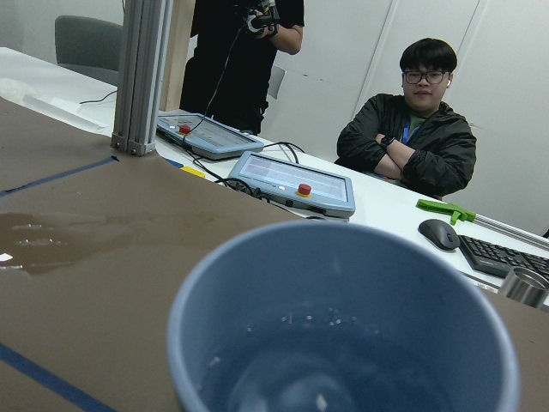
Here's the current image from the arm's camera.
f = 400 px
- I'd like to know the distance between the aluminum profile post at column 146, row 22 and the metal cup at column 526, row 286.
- about 0.664 m
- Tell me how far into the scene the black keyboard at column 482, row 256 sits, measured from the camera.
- about 0.862 m
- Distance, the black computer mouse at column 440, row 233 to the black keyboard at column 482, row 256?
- about 0.098 m
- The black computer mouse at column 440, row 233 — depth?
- about 0.909 m
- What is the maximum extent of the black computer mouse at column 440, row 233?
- about 0.090 m
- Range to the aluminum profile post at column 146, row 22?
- about 0.570 m
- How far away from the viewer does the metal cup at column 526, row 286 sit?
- about 0.567 m
